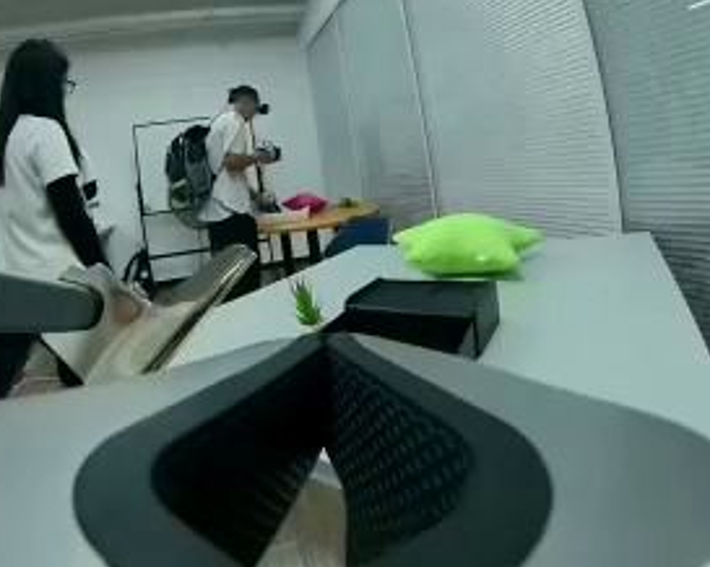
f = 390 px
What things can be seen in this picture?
There are two people, a backpack, white and wooden tables, a bright green cushion, a black box, a small green plant and a pink object.
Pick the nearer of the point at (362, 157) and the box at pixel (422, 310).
box at pixel (422, 310)
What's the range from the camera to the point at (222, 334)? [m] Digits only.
0.82
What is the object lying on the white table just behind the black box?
It is a bright green, star-shaped cushion.
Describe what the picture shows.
A gripper camera looks across a table in an office-like room where two people are standing on the left side of the view.
